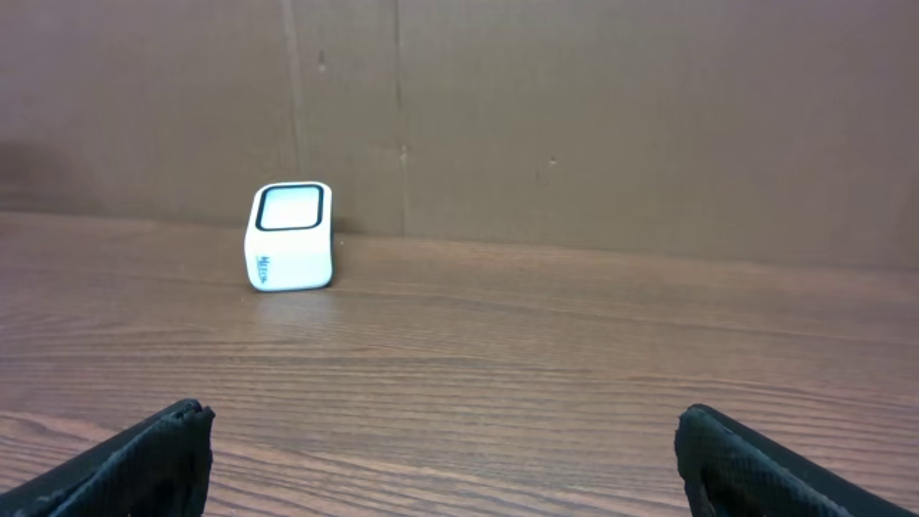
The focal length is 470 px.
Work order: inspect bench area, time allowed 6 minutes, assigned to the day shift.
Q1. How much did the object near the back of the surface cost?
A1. The photo doesn't show its price, so I can't tell.

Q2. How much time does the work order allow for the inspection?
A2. The work order allows 6 minutes.

Q3. Quick one: is the scanner at (x=292, y=236) under 45 millimetres wide?
A3. No.

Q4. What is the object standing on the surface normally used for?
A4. It looks like a desktop scanner, which is normally used for reading barcodes or QR codes.

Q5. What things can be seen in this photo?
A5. A white boxy device with a dark-framed square window, a brown wood-grain surface, a plain brown panel behind it, and two dark gripper fingers.

